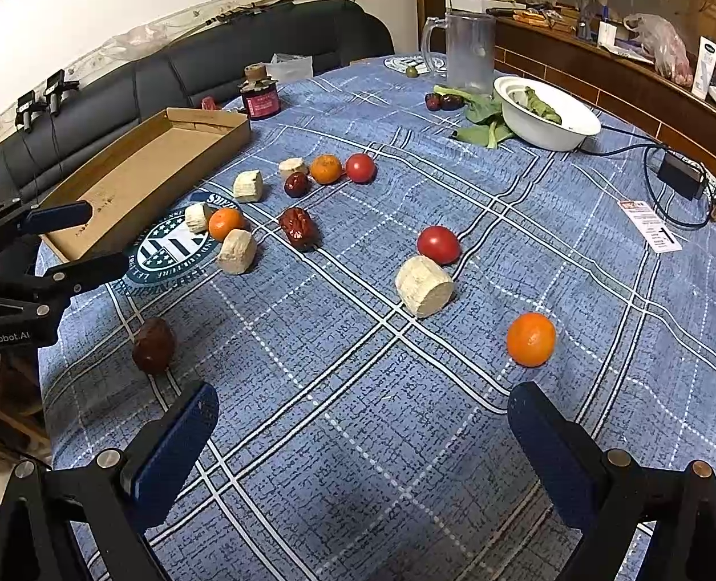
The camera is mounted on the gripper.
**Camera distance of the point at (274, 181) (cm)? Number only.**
37.1

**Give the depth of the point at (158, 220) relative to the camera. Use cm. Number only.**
35.0

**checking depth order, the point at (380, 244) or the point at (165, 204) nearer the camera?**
point at (380, 244)

